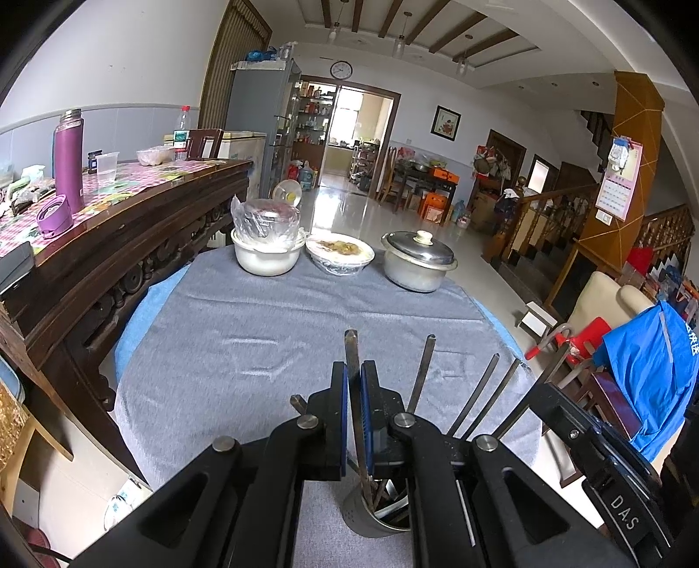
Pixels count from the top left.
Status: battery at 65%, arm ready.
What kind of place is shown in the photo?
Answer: A room inside a home
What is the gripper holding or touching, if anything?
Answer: It seems to be at a dark stick
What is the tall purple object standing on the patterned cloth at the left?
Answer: A bottle or thermos
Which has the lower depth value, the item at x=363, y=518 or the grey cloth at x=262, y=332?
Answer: The item at x=363, y=518
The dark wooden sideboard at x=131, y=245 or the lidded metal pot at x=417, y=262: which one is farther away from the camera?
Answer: The lidded metal pot
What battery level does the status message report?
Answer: The battery is at 65%.
